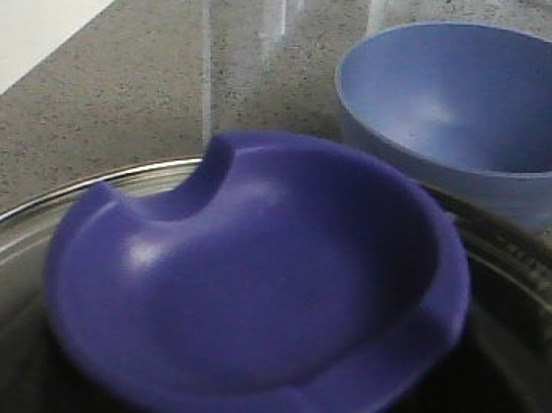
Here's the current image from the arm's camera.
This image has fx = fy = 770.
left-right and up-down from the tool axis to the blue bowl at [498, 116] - Right by 147mm, down by 84mm.
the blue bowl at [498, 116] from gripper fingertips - 372mm.
